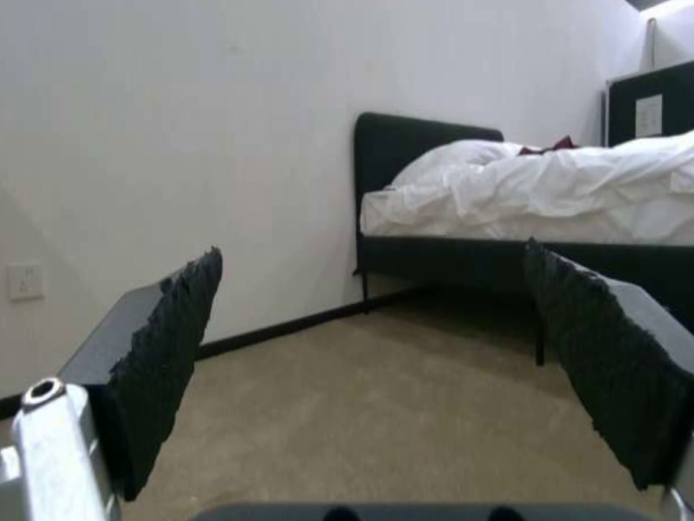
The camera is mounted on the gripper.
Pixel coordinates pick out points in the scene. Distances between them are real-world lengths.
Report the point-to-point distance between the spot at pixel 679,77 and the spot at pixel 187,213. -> Around 15.8 ft
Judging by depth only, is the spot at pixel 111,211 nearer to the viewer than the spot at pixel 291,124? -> Yes
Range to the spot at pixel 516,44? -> Around 10.2 ft
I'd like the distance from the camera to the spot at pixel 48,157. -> Around 4.2 ft
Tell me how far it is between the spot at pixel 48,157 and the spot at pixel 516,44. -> Around 10.6 ft
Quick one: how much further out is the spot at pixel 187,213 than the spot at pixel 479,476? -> Around 2.4 ft
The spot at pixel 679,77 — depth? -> Around 12.5 ft
